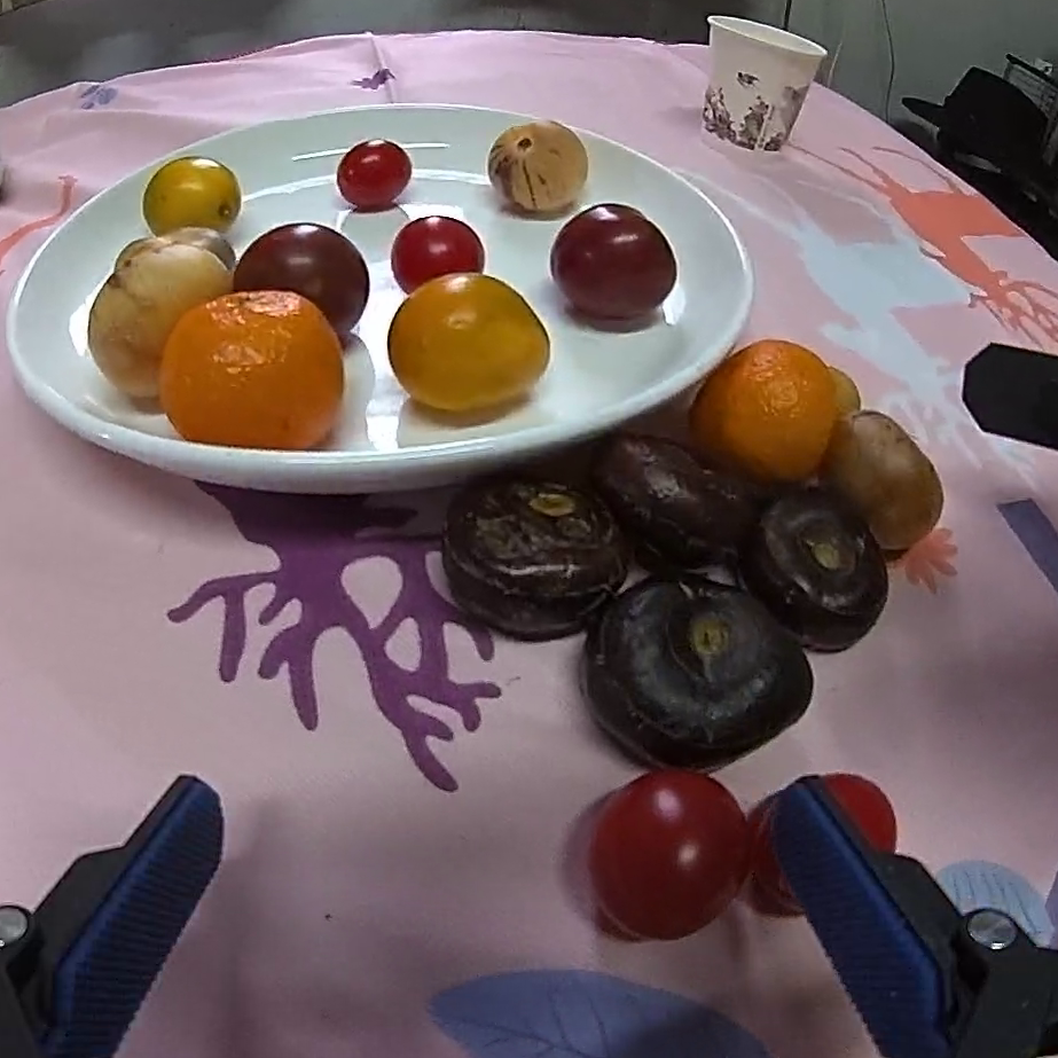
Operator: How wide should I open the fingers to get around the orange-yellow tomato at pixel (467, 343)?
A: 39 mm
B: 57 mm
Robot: A
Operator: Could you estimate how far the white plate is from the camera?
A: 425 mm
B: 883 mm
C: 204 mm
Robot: C
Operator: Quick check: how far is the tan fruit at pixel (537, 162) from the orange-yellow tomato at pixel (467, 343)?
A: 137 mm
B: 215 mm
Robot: A
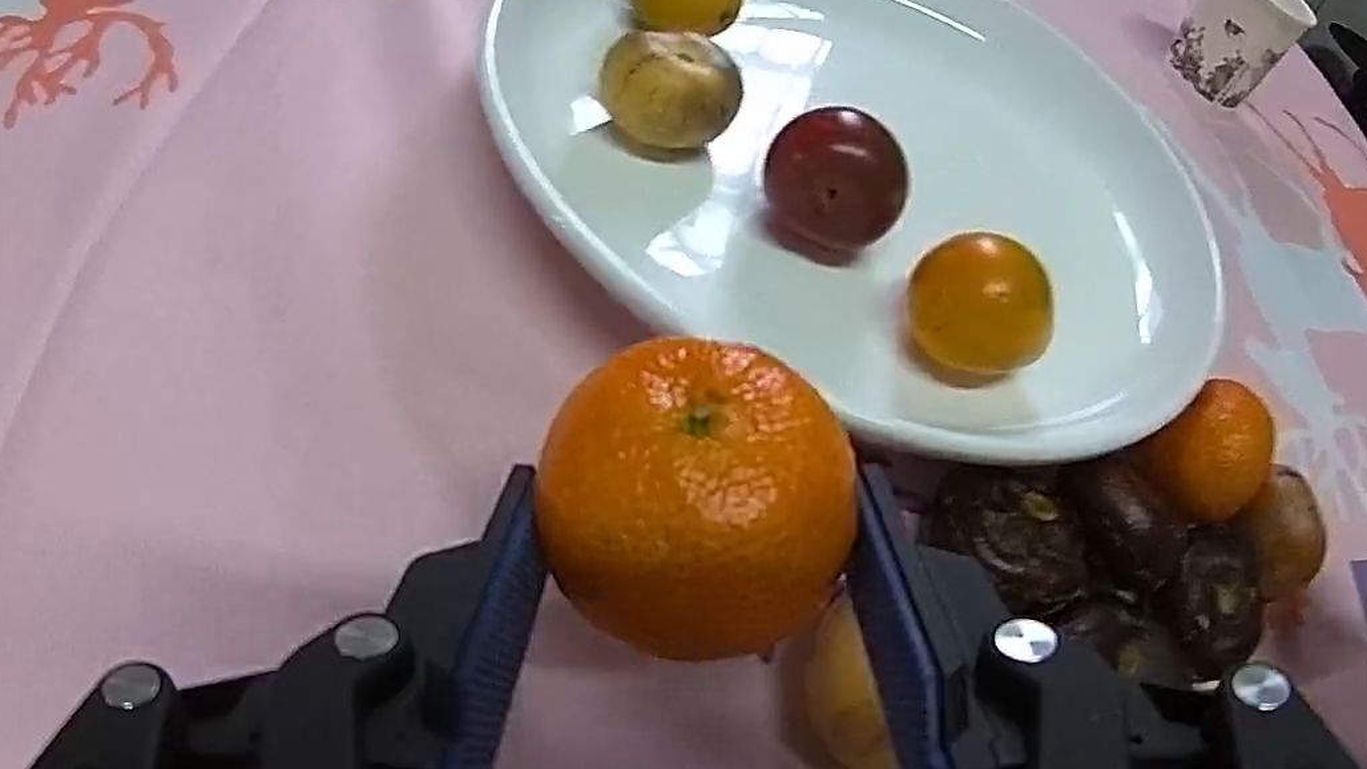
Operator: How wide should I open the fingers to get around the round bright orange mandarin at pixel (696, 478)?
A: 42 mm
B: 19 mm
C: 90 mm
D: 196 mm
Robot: A
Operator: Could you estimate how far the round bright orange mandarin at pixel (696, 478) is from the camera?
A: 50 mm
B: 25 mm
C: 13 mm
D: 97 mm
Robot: D
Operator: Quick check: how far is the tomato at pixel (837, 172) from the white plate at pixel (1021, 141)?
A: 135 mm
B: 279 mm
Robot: A
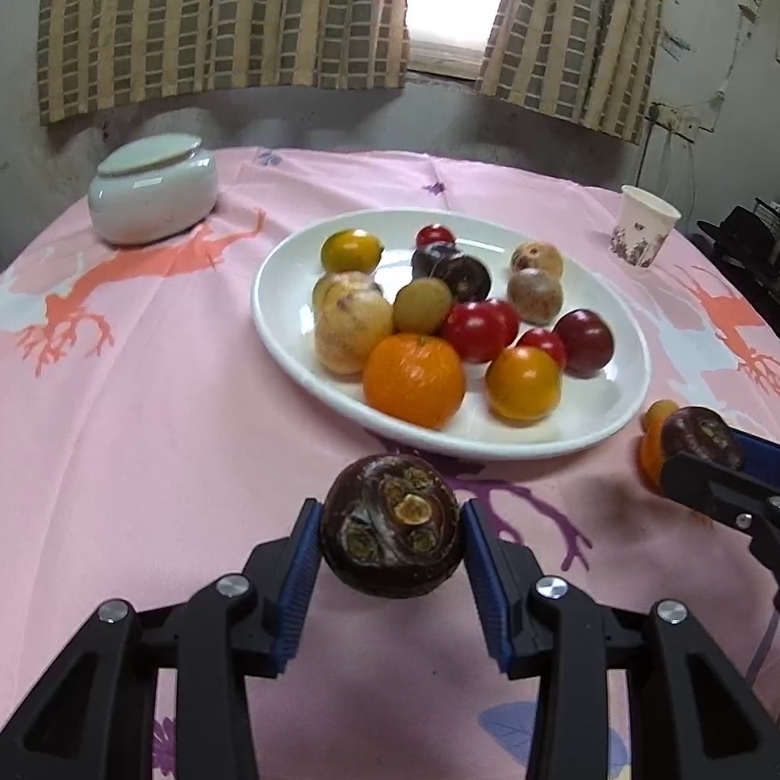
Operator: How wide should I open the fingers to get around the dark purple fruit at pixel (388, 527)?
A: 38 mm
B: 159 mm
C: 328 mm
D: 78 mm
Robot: A
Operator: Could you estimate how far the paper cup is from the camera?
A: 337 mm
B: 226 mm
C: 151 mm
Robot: A
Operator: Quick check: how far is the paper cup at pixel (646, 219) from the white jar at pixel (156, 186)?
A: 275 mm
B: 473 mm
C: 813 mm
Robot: B
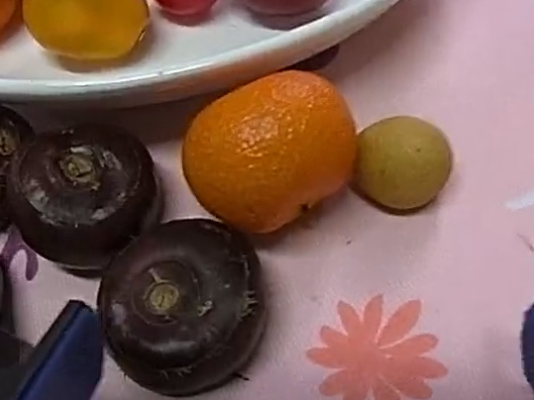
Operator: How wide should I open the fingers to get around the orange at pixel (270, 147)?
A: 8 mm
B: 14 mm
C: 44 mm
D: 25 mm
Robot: C
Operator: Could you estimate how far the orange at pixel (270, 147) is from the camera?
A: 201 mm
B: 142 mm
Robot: B
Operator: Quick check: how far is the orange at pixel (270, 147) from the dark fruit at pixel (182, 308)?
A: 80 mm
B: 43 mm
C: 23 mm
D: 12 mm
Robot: B
